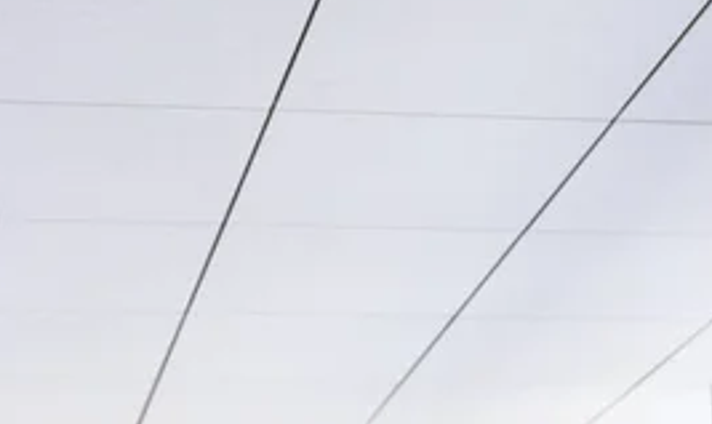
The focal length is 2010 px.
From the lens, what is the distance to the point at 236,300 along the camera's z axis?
5.37 m

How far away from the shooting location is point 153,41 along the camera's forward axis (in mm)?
3785

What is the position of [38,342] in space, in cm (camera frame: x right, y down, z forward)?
(-89, 37, 561)

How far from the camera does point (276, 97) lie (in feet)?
13.4

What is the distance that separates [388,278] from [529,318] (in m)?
0.60

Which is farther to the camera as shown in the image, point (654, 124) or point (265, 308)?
point (265, 308)

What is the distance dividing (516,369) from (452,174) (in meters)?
1.74

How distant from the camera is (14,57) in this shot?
3.83 meters

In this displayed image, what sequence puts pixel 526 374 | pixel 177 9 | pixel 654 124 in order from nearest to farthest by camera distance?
pixel 177 9, pixel 654 124, pixel 526 374

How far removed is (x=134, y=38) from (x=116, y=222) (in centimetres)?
104

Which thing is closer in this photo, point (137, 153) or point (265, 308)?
point (137, 153)

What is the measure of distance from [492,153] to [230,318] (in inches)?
52.7

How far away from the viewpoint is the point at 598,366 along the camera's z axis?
6.21 m

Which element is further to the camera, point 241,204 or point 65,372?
point 65,372

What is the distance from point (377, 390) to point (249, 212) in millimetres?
1690

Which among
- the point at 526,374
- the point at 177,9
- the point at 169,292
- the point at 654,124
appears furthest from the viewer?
the point at 526,374

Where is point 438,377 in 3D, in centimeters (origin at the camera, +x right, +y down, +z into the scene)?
(25, 51, 619)

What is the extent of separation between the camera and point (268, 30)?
3780 millimetres

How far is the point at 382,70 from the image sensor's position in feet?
13.1

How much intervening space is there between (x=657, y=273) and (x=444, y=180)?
99cm

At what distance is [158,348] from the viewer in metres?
5.74

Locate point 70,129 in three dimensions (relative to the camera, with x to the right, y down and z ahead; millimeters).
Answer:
(-597, -173, 4181)

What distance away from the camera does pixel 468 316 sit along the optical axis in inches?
220
